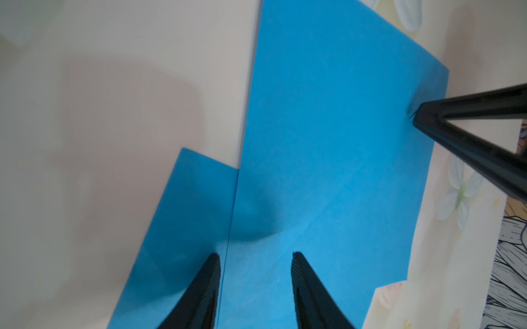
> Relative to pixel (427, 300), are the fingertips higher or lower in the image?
higher
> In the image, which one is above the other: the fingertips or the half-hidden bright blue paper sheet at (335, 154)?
the half-hidden bright blue paper sheet at (335, 154)
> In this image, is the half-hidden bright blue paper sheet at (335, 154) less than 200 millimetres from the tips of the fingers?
yes
